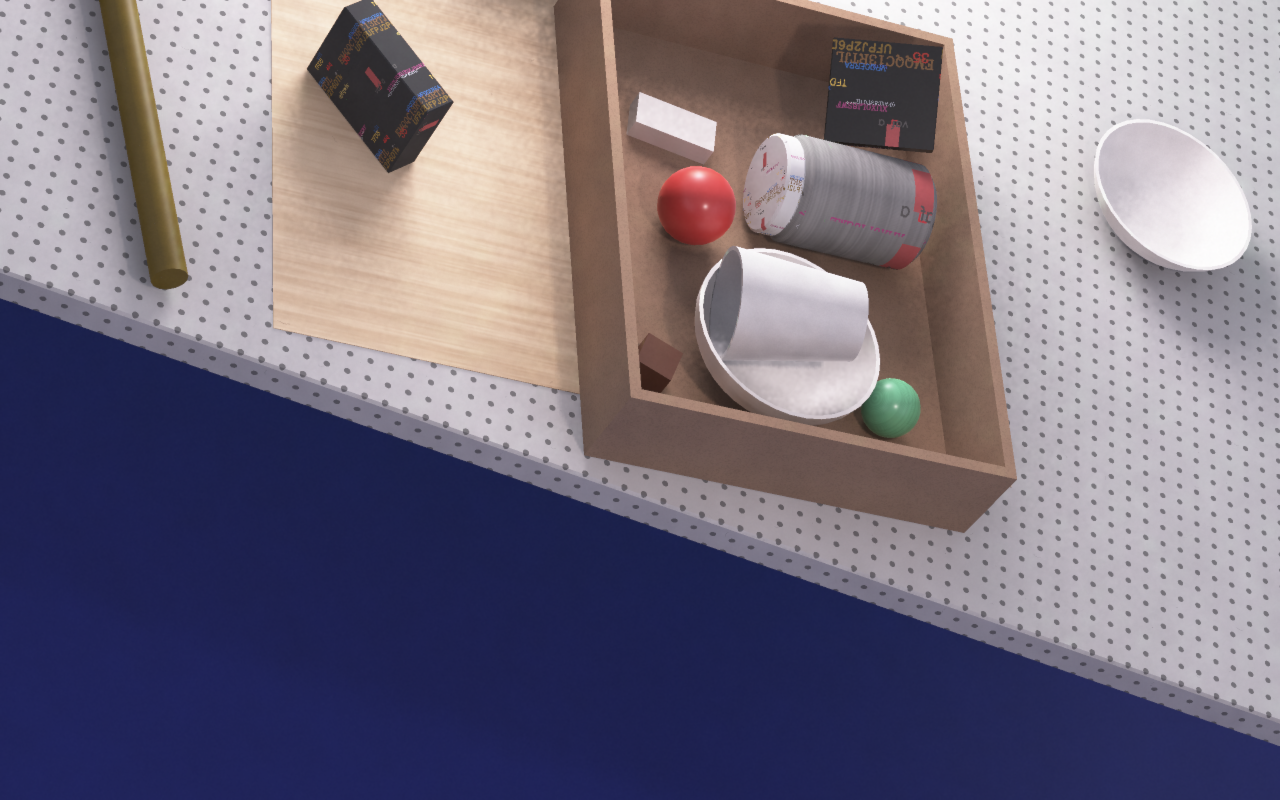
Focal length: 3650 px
Taking depth into account, the surface at (586,6) and the box at (883,95) are 23 cm apart.
A string stretched from the bowl at (1170,197) to the ball at (696,205) would measure 49 cm.
Going straight from the surface at (626,378) to the surface at (765,98) covers 39 cm.
From the viewpoint of this photo, the ball at (696,205) is 260 cm away.
The cube at (657,363) sits 253 cm from the camera.
